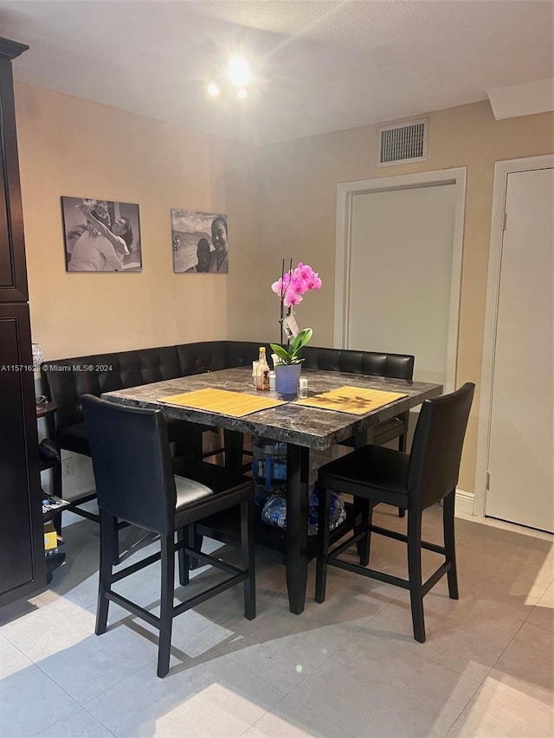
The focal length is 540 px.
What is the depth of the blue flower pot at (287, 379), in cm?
251.4
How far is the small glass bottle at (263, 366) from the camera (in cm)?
264.3
